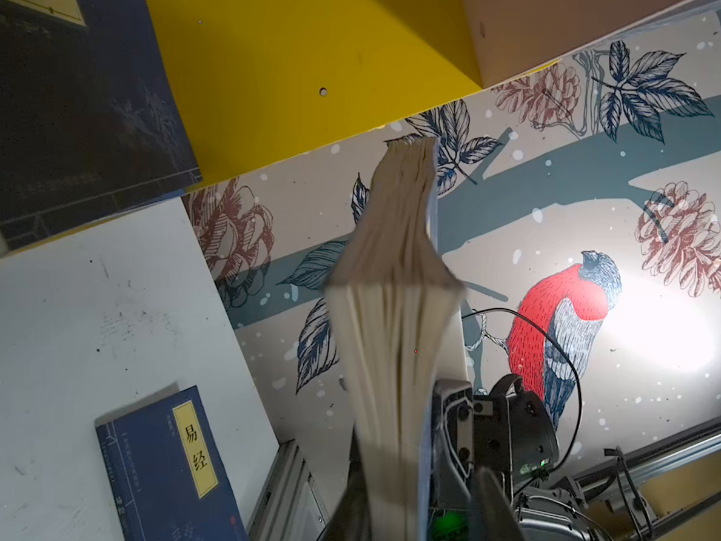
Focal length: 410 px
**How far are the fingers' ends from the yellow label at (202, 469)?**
about 447 mm

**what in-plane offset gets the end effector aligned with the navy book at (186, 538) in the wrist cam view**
220 mm left; 312 mm down

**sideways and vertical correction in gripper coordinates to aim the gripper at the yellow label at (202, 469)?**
230 mm left; 301 mm down

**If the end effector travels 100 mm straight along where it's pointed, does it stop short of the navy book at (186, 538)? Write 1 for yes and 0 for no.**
1

